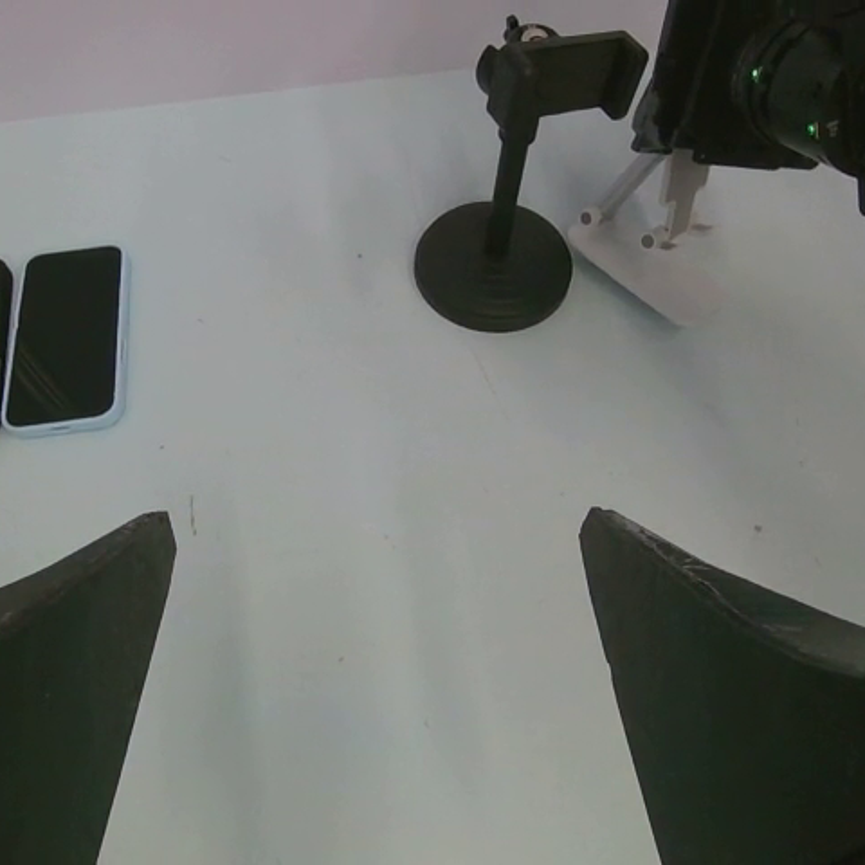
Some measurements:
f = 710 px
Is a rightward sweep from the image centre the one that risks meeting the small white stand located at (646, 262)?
Yes
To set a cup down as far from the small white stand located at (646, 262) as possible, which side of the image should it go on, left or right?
Left
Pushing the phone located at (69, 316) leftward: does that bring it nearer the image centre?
No
